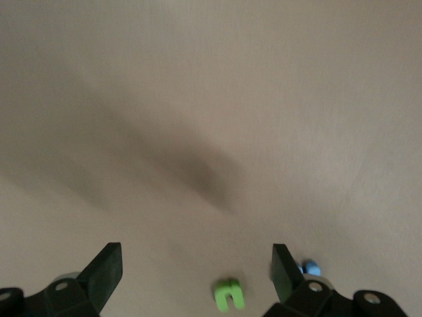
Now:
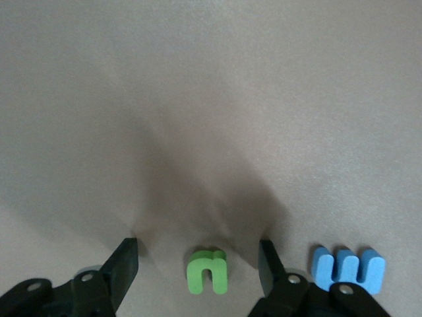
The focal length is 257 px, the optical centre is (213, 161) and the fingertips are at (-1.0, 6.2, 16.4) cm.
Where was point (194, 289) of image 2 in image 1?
[222, 308]
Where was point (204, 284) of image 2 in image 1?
[228, 304]
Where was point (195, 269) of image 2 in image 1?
[220, 295]
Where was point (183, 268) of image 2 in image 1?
[212, 295]
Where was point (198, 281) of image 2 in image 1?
[223, 302]
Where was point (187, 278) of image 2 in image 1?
[216, 301]
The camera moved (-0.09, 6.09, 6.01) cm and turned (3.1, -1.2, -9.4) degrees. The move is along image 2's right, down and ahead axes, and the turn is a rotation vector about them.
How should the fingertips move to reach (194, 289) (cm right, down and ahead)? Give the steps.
Same point in image 1: (222, 308)
Lens distortion: small
Without the rotation = (222, 308) rotated by (-3.1, 1.2, 9.4) degrees = (202, 327)
Disparity in y = 327 - 289 = 38 px
Pixels from centre = 327 - 161 = 166 px
Depth = (focal length · move down - pixels from centre · move ahead) / disparity = (257 · 6.09 - 166 · 6.01) / 38 = (1565.13 - 997.66) / 38 = 567.47 / 38 = 14.9 cm
Right of the camera = (x - centre x) · depth / focal length = (194 - 213) · 14.9 / 257 = -1.1 cm
Down from the camera = (y - centre y) · depth / focal length = (289 - 161) · 14.9 / 257 = 7.4 cm
Offset = (right, down, depth) - fingertips = (-1.1, 7.4, 14.9) - (-1.0, 6.2, 16.4) = (-0.1, 1.2, -1.5) cm
If I closed now, would that point be between the fingertips? maybe
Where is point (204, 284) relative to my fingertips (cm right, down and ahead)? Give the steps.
Same point in image 1: (228, 304)
Lens distortion: small
Without the rotation = (228, 304) rotated by (-3.1, 1.2, 9.4) degrees = (208, 324)
Disparity in y = 324 - 284 = 40 px
Pixels from centre = 324 - 161 = 163 px
Depth = (focal length · move down - pixels from centre · move ahead) / disparity = (257 · 6.09 - 163 · 6.01) / 40 = (1565.13 - 979.63) / 40 = 585.5 / 40 = 14.6 cm
Right of the camera = (x - centre x) · depth / focal length = (204 - 213) · 14.6 / 257 = -0.5 cm
Down from the camera = (y - centre y) · depth / focal length = (284 - 161) · 14.6 / 257 = 7.0 cm
Offset = (right, down, depth) - fingertips = (-0.5, 7.0, 14.6) - (-1.0, 6.2, 16.4) = (0.5, 0.8, -1.8) cm
If I closed now, would that point be between the fingertips? yes
